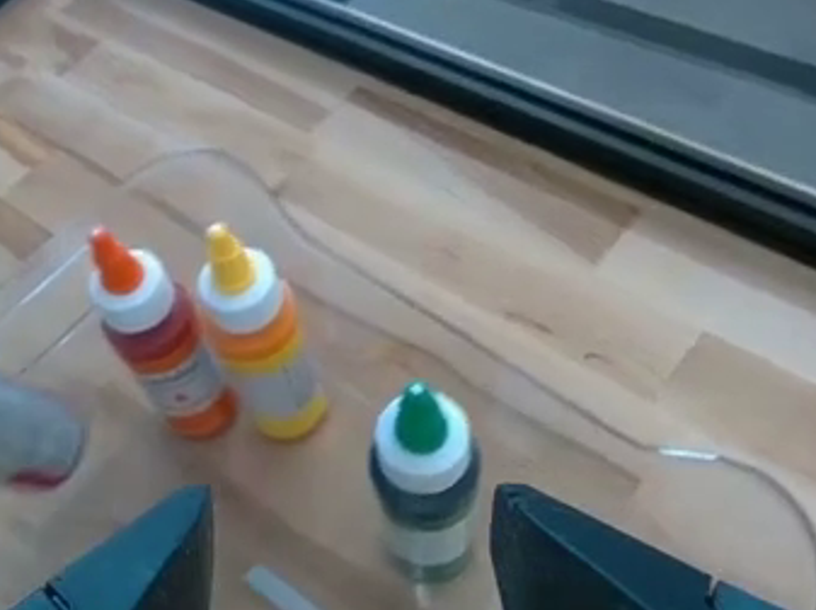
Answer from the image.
* **side shift to align with the yellow bottle at (x=240, y=289):** left by 29mm
* **the orange bottle at (x=144, y=303) L/R of the jaws:** left
* **the yellow bottle at (x=240, y=289) z distance from camera:** 263mm
* **gripper approach distance the orange bottle at (x=144, y=303):** 172mm
